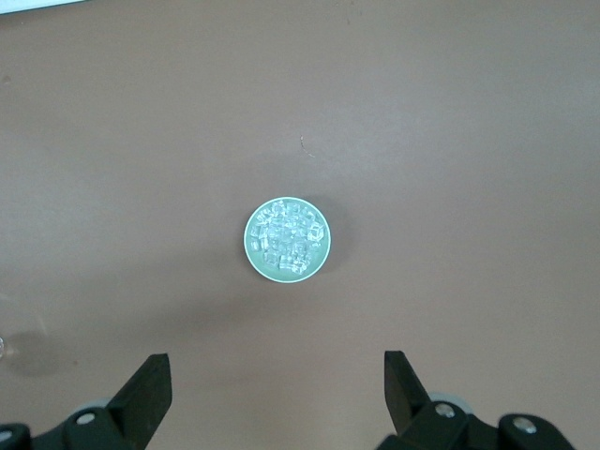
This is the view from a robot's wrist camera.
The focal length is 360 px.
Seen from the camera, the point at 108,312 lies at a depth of 62.7 centimetres.
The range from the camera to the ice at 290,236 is 58.4 centimetres.
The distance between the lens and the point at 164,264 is 62.0 centimetres.
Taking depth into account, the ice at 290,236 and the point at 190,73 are 31.3 centimetres apart.
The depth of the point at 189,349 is 63.4 centimetres.
